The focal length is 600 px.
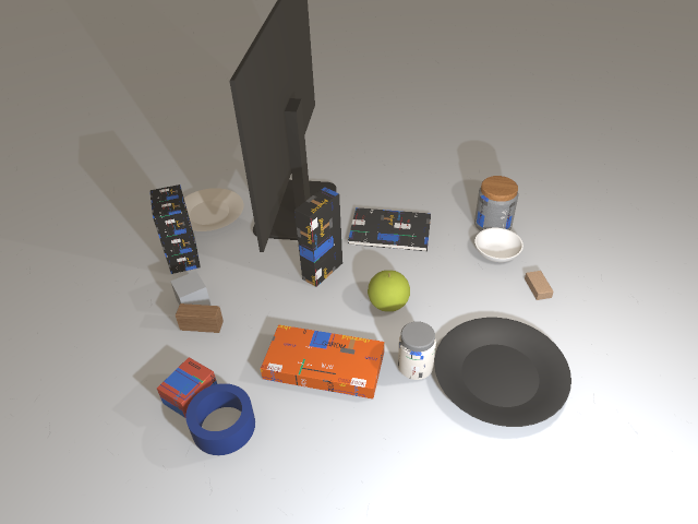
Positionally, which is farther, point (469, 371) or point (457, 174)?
point (457, 174)

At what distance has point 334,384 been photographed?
1041 millimetres

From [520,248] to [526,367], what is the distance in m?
0.300

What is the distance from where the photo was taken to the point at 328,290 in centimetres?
123.9

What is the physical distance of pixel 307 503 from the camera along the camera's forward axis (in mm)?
912

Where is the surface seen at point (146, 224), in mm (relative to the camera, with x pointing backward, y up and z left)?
(-1415, 89, 479)

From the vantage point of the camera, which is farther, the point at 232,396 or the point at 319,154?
the point at 319,154

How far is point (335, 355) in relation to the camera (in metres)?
1.076

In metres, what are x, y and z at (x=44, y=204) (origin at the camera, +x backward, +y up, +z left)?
(-1.482, 0.142, 0.757)

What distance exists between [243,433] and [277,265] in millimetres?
426

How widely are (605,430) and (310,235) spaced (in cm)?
62.1

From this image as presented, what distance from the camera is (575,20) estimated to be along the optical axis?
7.272ft

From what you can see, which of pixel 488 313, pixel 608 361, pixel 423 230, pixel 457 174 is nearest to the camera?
pixel 608 361

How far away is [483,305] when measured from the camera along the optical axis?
3.931ft

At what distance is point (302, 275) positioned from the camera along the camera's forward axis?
125.5cm

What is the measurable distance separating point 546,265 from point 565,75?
90.6cm

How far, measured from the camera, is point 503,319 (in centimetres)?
113.8
